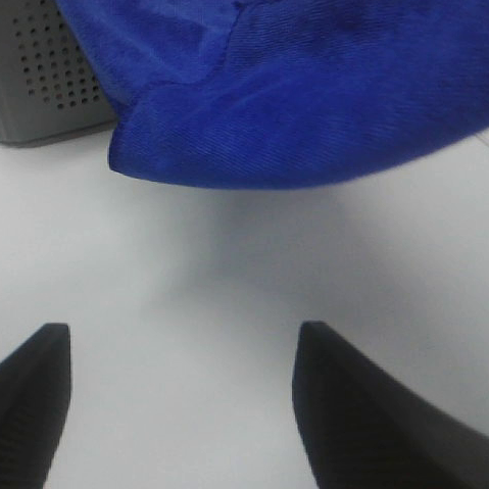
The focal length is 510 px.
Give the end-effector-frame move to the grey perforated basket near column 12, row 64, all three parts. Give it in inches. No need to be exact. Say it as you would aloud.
Left: five inches / up: two inches / forward: eleven inches
